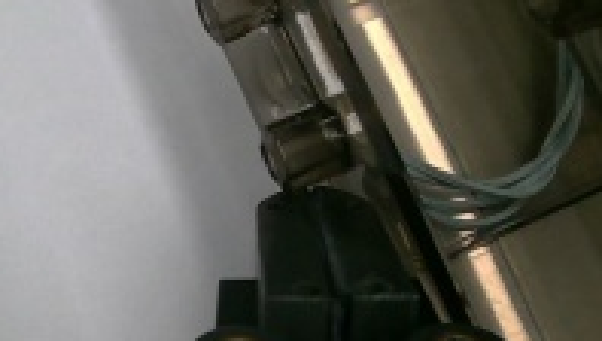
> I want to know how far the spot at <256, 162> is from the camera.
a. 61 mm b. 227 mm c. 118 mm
c. 118 mm
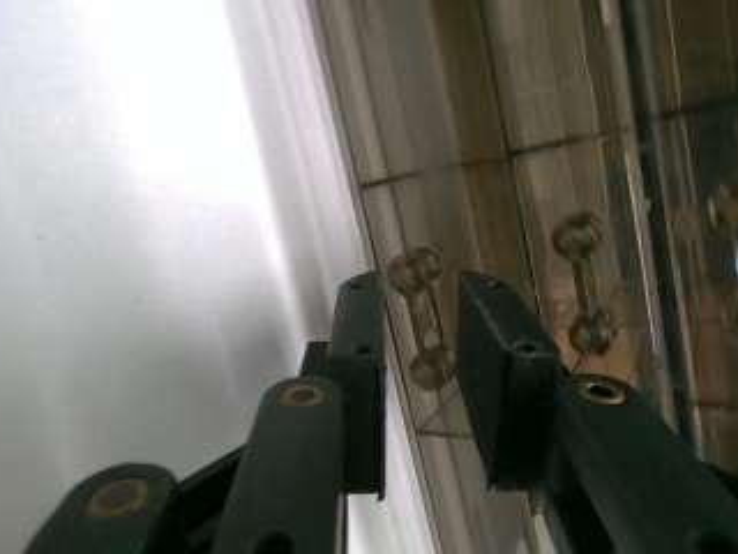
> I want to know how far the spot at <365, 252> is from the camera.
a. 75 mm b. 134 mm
b. 134 mm
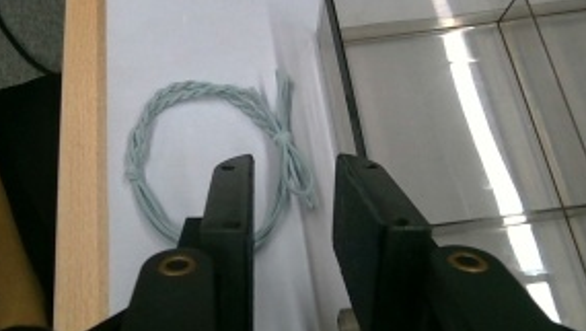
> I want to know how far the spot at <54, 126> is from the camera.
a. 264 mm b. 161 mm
a. 264 mm
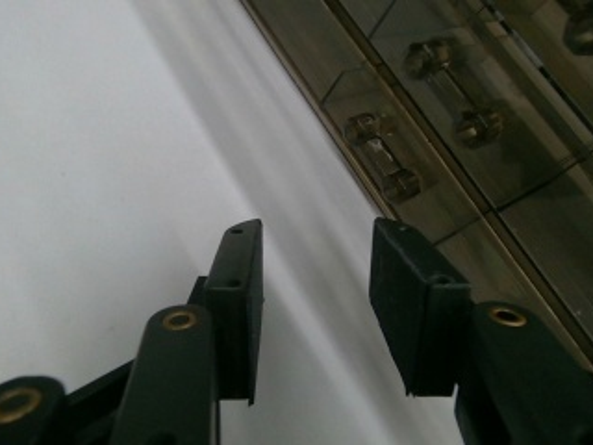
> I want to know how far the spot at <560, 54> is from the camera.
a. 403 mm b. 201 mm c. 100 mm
c. 100 mm
